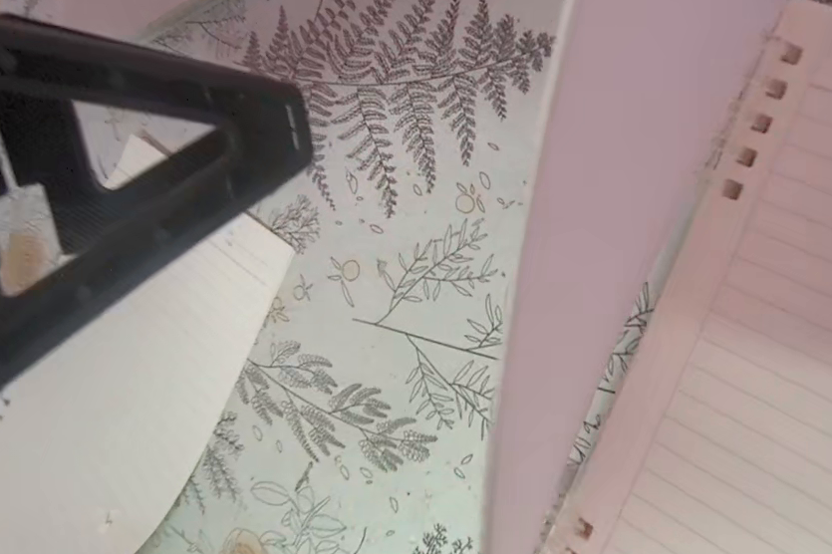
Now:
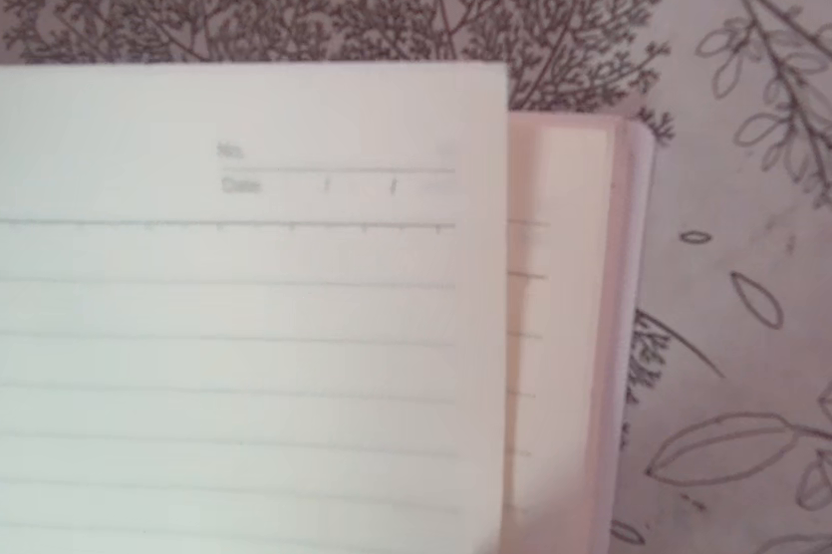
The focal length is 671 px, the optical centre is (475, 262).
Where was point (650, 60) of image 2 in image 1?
out of view
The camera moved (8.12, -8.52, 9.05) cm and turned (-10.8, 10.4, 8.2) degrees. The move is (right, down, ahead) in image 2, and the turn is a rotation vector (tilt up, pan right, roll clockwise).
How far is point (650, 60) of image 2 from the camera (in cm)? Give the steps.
Match in image 1: out of view, so can't triangulate
Estimated depth ≈ 9.4 cm
